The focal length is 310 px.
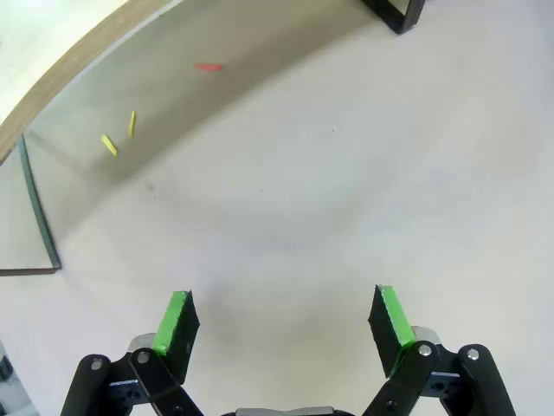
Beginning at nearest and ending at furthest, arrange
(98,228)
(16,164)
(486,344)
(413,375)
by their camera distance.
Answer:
(413,375), (486,344), (98,228), (16,164)

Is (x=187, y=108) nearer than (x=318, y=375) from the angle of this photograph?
No

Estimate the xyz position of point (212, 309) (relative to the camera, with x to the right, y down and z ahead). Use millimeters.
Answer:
(-52, 77, 239)

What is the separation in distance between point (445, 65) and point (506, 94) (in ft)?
0.219

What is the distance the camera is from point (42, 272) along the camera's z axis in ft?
0.783

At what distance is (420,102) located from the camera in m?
0.231

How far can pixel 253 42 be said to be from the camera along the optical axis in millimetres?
254

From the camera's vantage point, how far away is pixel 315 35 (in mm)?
247

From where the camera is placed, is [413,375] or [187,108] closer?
[413,375]

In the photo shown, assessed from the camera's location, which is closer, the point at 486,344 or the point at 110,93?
the point at 486,344

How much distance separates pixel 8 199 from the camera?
28.1cm

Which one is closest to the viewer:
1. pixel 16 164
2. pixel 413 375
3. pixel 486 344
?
pixel 413 375

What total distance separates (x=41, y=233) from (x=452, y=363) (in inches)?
14.06

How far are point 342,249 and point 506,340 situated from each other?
0.173 m

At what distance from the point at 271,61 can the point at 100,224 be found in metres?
0.211

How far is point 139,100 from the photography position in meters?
0.264

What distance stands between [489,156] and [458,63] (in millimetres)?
89

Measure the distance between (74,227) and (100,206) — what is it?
0.133ft

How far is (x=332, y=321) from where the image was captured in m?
0.226

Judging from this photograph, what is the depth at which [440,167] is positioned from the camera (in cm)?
22.5

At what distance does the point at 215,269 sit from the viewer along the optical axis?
24.1cm

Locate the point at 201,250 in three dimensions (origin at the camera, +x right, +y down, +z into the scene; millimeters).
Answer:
(-61, 30, 244)

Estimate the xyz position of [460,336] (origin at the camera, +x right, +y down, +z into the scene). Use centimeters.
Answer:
(14.8, 10.0, 21.2)
